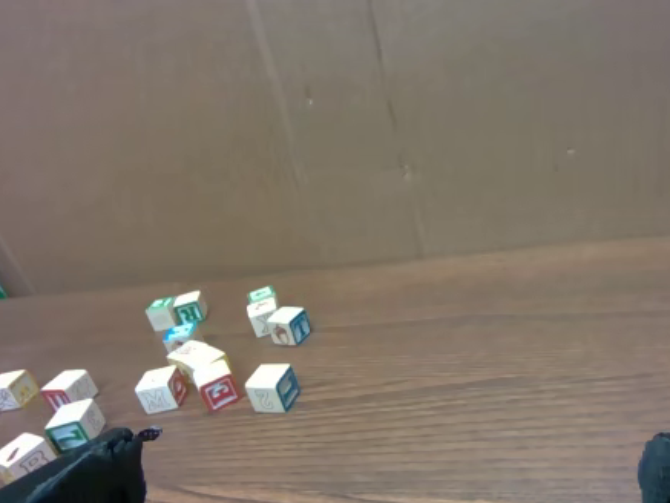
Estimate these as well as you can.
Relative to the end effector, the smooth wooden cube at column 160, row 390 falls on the left.
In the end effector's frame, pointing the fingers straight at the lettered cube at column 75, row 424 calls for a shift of 29 cm left and 22 cm down.
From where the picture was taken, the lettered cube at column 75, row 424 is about 43 cm away.
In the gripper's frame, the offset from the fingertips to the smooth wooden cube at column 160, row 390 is 22 cm left, 21 cm down and 29 cm forward.
